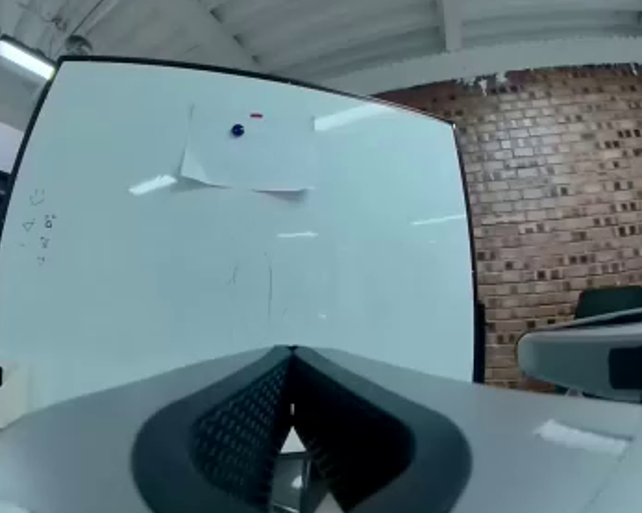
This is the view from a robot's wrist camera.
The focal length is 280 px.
**Tell me how far into the scene the point at (339, 147) sits, measured from the camera. Answer in inches.**
25.1 inches

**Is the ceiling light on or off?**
On

**Estimate the camera's range to the point at (123, 112). Answer in inches.**
18.4 inches

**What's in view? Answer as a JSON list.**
["whiteboard", "white paper", "dark blue round magnet", "small red mark", "brick wall", "white ceiling", "ceiling light", "gripper", "grey table"]

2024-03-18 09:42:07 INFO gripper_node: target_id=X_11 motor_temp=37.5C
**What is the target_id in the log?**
The target_id is X_11.

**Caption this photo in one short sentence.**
A gripper faces a whiteboard with paper on it, beside a brick wall.

**Which one is more distant from the lens: the sheet at (246, 149) or the point at (363, 191)?**
the point at (363, 191)

